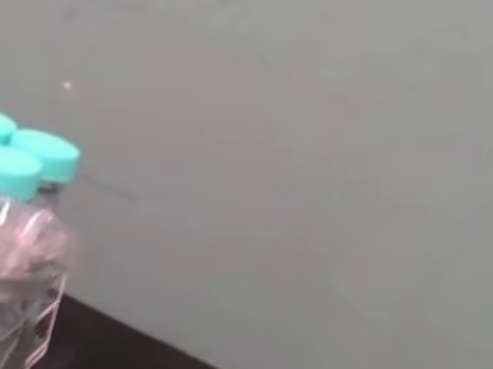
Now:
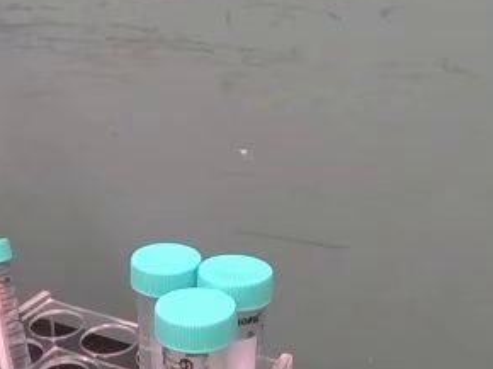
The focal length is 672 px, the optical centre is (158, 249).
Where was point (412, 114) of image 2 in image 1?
[223, 91]
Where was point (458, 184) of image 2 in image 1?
[244, 164]
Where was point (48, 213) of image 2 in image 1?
out of view
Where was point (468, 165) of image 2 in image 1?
[256, 149]
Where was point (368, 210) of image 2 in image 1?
[164, 168]
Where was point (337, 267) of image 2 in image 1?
[124, 215]
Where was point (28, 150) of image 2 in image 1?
out of view
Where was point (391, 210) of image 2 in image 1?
[185, 173]
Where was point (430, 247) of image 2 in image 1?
[209, 214]
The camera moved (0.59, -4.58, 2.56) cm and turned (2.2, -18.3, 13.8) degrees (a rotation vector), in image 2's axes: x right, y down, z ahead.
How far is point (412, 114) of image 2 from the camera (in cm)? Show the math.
In image 1: (223, 91)
Lens distortion: small
Corrected for the turn = (223, 91) rotated by (-2.2, 18.3, -13.8) degrees = (410, 68)
Disparity in y = 68 - 114 = -46 px
Pixels from centre = 68 - 249 = -181 px
Depth = (focal length * move down - pixels from centre * move ahead) / disparity = (672 * (-4.58) - (-181) * 2.56) / (-46) = (-3077.76 - (-463.36)) / (-46) = -2614.4 / (-46) = 56.8 cm
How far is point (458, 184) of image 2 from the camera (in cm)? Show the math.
In image 1: (244, 164)
Lens distortion: small
Corrected for the turn = (244, 164) rotated by (-2.2, 18.3, -13.8) degrees = (454, 136)
Disparity in y = 136 - 184 = -48 px
Pixels from centre = 136 - 249 = -113 px
Depth = (focal length * move down - pixels from centre * move ahead) / disparity = (672 * (-4.58) - (-113) * 2.56) / (-48) = (-3077.76 - (-289.28)) / (-48) = -2788.48 / (-48) = 58.1 cm
